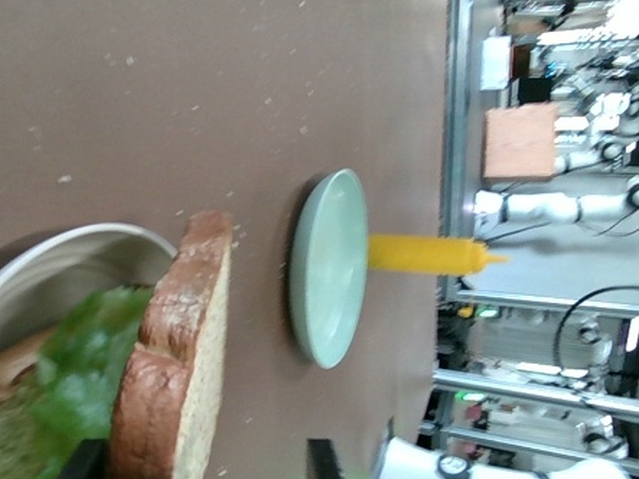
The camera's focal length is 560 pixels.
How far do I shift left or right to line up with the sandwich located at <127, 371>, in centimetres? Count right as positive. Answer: -2.0
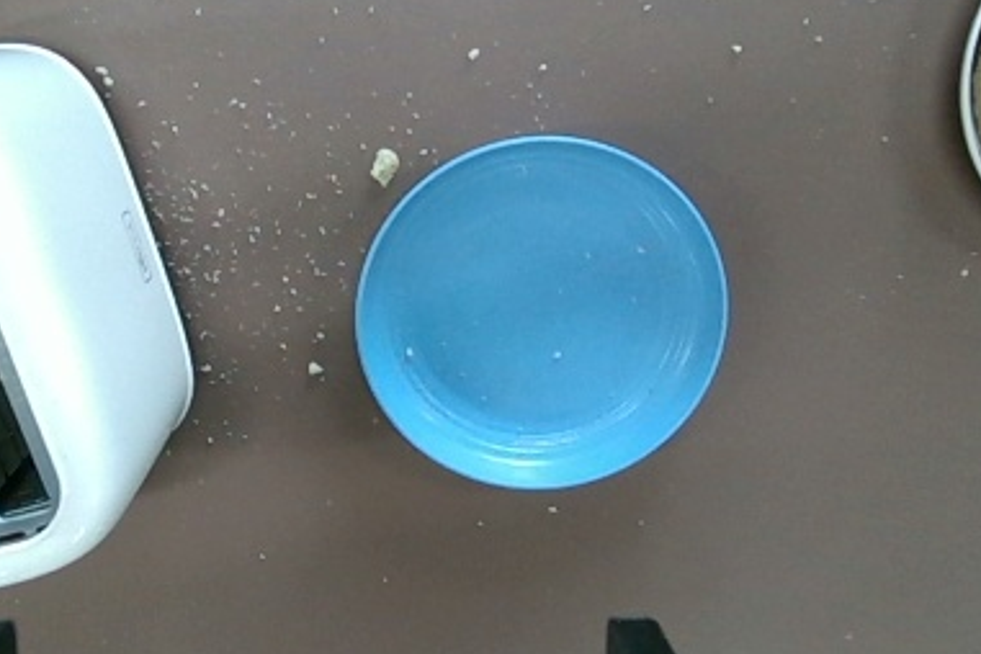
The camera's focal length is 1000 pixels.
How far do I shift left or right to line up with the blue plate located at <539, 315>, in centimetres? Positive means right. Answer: 9.8
